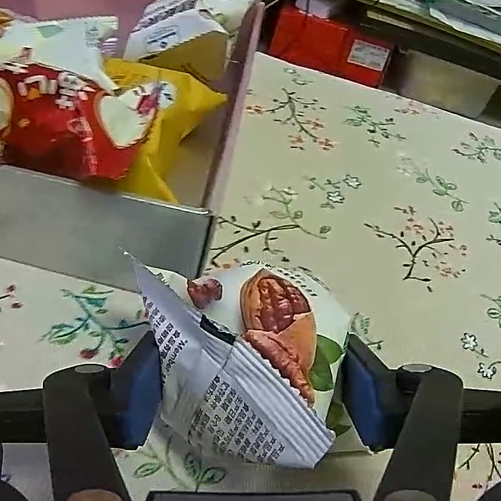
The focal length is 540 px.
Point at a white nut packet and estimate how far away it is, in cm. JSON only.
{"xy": [247, 380], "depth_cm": 11.4}
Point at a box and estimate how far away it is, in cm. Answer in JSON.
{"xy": [49, 222], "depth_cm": 17.0}
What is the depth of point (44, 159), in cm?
15.9
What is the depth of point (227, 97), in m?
0.26
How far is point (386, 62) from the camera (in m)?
0.98
